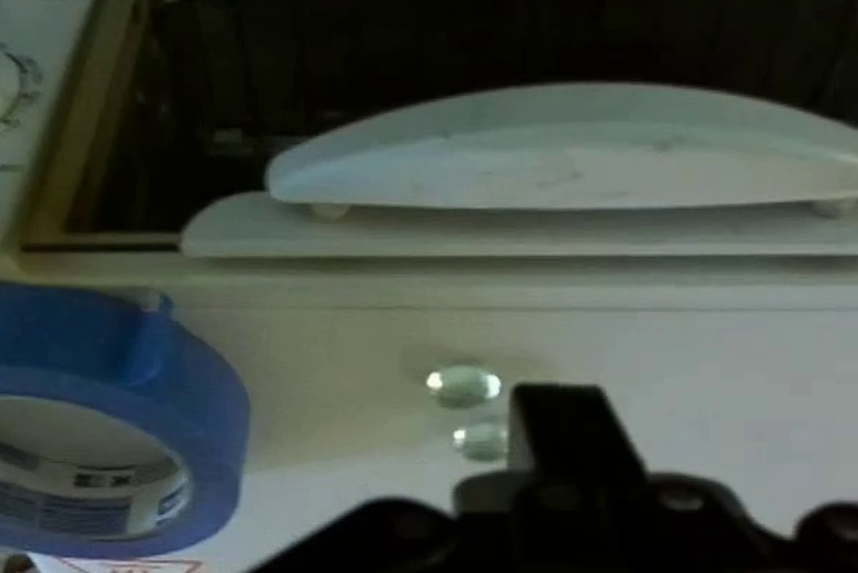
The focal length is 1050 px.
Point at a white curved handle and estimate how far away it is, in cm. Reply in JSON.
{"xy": [586, 152], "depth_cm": 22.7}
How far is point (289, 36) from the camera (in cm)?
37.0
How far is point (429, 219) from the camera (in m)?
0.253
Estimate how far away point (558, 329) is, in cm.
27.3
